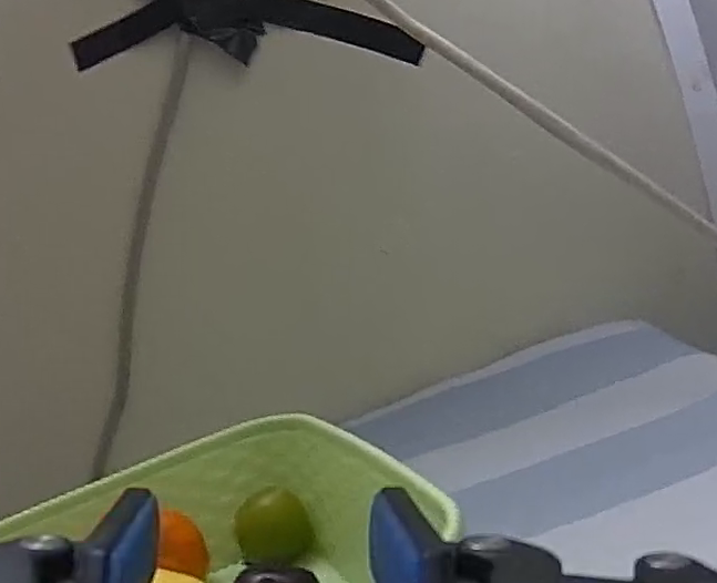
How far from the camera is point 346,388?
0.47 metres

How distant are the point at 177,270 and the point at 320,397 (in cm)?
10.9

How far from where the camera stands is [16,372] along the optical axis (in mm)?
450

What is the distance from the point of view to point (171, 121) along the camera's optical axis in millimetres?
436

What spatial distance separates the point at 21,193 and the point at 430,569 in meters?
0.40

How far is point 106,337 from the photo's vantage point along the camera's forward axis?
0.45 meters

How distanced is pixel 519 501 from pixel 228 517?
0.11m

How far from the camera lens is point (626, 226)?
1.558 ft

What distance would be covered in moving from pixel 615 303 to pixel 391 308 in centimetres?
13.7

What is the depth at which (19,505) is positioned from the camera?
46.3 centimetres

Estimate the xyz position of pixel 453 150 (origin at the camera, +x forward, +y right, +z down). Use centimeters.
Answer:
(45.6, 5.4, -7.9)

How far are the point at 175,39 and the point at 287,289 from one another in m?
0.15

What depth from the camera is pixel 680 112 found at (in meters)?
0.47

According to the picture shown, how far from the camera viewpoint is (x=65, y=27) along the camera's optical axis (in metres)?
0.42

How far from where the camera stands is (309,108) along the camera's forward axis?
0.44m

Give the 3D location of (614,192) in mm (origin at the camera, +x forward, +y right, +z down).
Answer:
(470, 152, -58)

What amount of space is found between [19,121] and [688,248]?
0.40 m

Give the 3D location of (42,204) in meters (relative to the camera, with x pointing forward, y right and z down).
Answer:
(0.436, -0.175, -0.050)
